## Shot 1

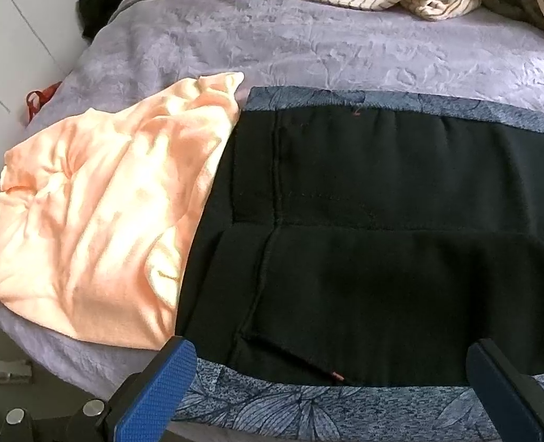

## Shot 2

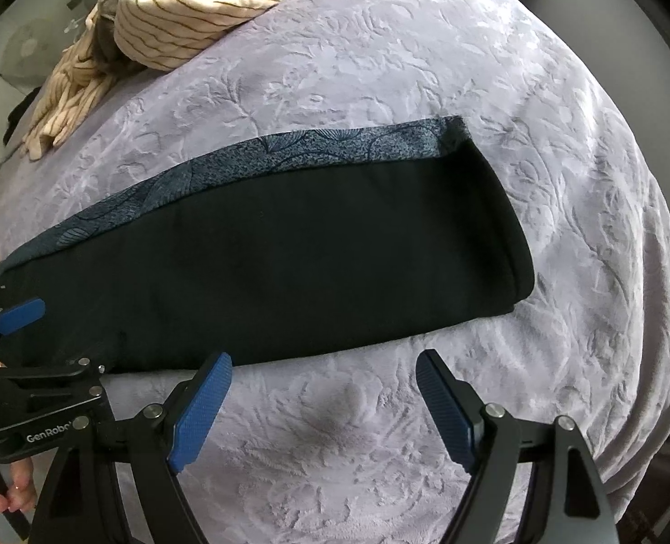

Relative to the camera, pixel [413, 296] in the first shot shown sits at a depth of 23.1 cm.
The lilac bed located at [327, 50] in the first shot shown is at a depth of 40.3 cm.
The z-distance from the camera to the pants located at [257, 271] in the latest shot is 16.5 cm.
